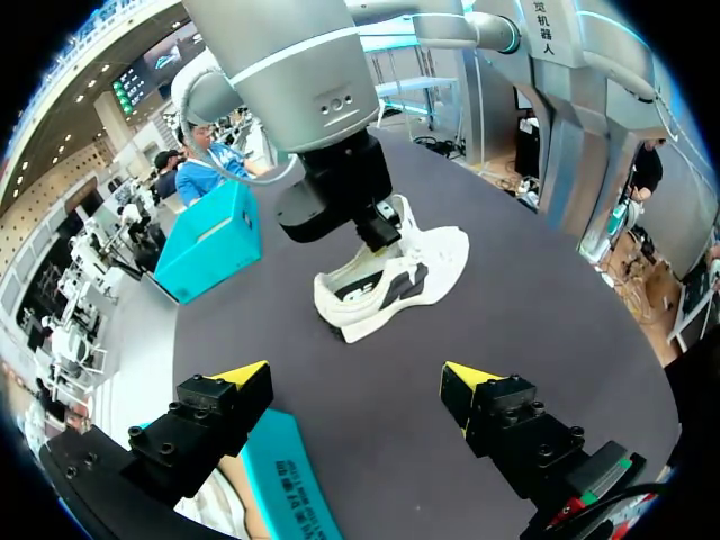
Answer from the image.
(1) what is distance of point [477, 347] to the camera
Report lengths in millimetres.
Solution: 320 mm
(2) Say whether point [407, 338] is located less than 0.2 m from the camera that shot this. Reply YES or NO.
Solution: NO
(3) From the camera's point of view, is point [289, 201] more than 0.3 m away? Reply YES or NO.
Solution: NO
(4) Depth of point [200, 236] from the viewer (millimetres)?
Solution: 805 mm
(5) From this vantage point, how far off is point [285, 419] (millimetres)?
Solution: 296 mm
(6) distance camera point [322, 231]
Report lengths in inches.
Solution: 8.6 in
